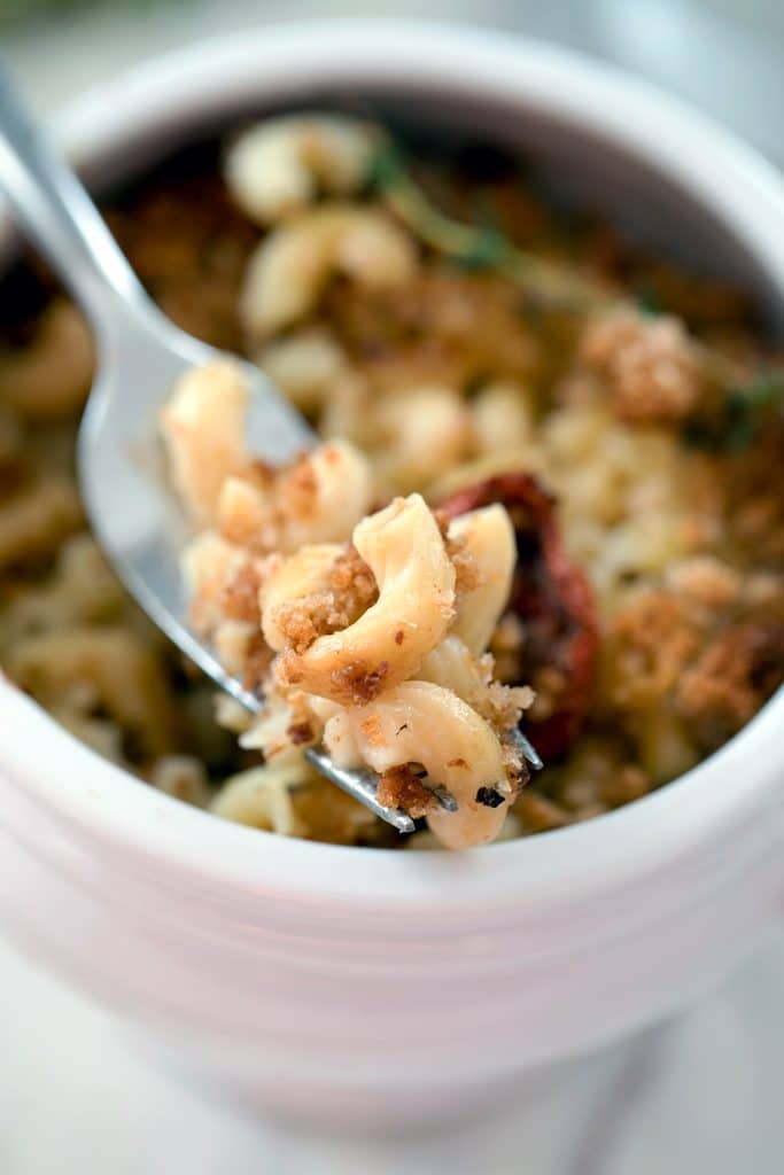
What's farther from the viewpoint: the sun-dried tomato piece or the curved pasta shape at pixel [390, 616]? Use a full sentence.
Answer: Of the sun-dried tomato piece and the curved pasta shape at pixel [390, 616], the more distant from the viewpoint is the sun-dried tomato piece.
What's farther from the viewpoint: the fork tine at pixel [359, 788] or the toasted breadcrumb at pixel [643, 365]? Use a full sentence.
Answer: Of the fork tine at pixel [359, 788] and the toasted breadcrumb at pixel [643, 365], the more distant from the viewpoint is the toasted breadcrumb.
What's farther from the viewpoint: the fresh thyme sprig at pixel [478, 240] or the surface at [546, 695]? Use a full sentence.
Answer: Of the fresh thyme sprig at pixel [478, 240] and the surface at [546, 695], the more distant from the viewpoint is the fresh thyme sprig at pixel [478, 240].
What's farther from the viewpoint: the surface at [468, 928] or the surface at [699, 325]? Use a full sentence.
Answer: Of the surface at [468, 928] and the surface at [699, 325], the more distant from the viewpoint is the surface at [699, 325].
